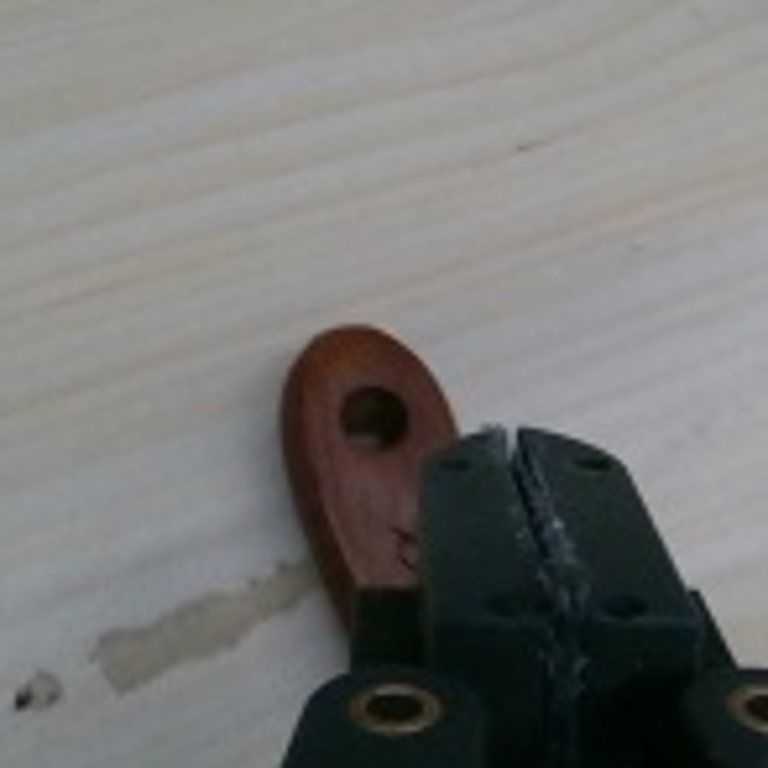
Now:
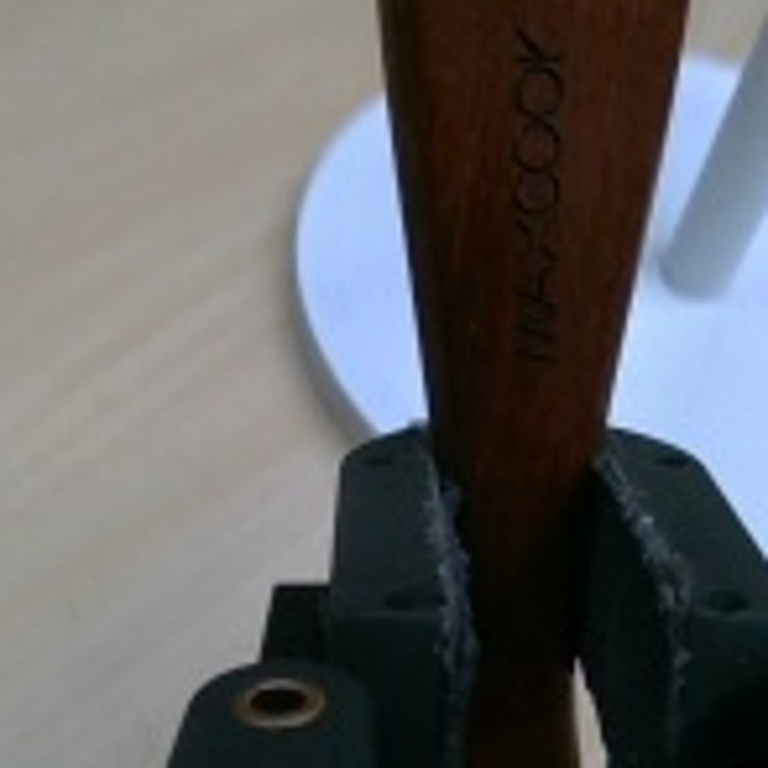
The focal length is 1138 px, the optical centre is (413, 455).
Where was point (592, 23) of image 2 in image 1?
moved
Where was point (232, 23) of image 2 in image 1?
out of view
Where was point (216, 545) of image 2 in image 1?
out of view
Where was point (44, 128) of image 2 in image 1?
out of view
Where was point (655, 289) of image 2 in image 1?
out of view
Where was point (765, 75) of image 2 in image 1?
out of view
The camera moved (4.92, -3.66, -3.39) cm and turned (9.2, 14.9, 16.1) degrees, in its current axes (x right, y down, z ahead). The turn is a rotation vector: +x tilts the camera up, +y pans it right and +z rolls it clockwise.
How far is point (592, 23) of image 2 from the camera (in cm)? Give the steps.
Match in image 1: it moved, so can't triangulate
Depth by eye ≈ 8.1 cm
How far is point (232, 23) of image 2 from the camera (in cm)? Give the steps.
Match in image 1: out of view, so can't triangulate
Depth by eye ≈ 36.0 cm
